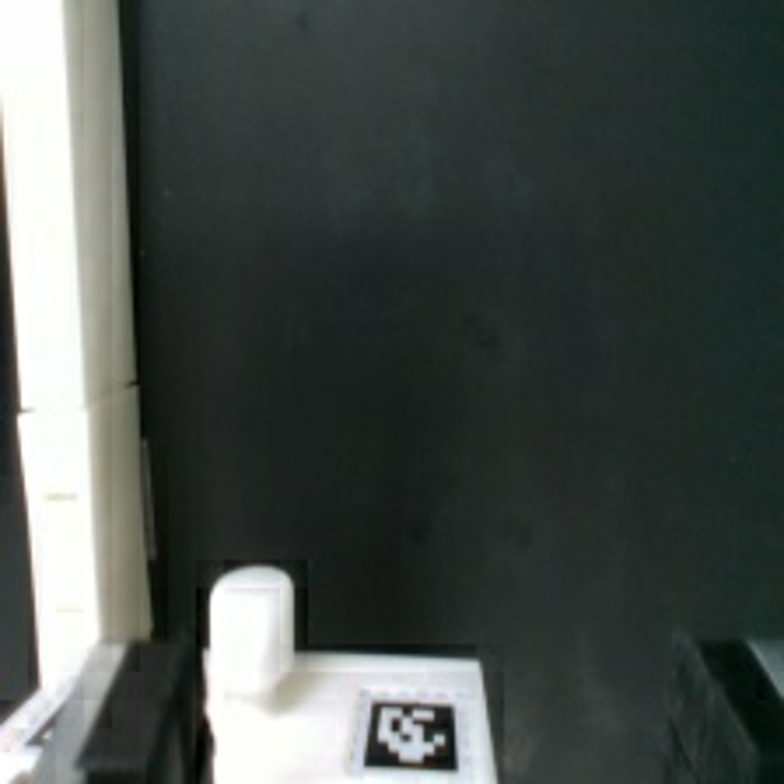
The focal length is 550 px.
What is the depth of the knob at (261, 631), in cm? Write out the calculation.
True size ≈ 2.0 cm
Edge pixels: (208, 631), (292, 631)
Size in pixels = 292 - 208 = 84 px
Depth = focal length × true size / size in pixels = 550 × 2.0 / 84 = 13.1 cm
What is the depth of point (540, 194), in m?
0.182
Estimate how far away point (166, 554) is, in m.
0.200
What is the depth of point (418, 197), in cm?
18.4
